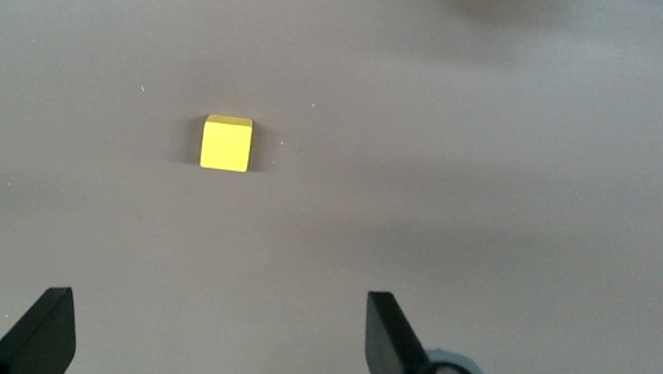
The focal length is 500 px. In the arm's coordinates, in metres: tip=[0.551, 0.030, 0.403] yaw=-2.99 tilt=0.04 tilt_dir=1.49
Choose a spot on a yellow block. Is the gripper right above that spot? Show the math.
Yellow block: pixel (227, 136)
Where the gripper would land: (247, 128)
Gap right in the picture ≈ -0.020 m
Gap up in the picture ≈ -0.007 m
Picture right, in the arm's axes = (cos(yaw), sin(yaw)) = (cos(-2.99), sin(-2.99)) = (-0.989, -0.151)
Picture up, in the arm's axes = (-sin(yaw), cos(yaw)) = (0.151, -0.989)
Move = gap right × picture right + gap up × picture up = -0.020 × (-0.989, -0.151) + (-0.007) × (0.151, -0.989) = (0.019, 0.010) m
Target = tip + move = (0.551, 0.030) + (0.019, 0.010) = (0.570, 0.040) m
Distance to move = √(0.019² + 0.010²) = 0.021 m
Lined up (within 0.02 m)? 0.021 ≥ 0.02, so no
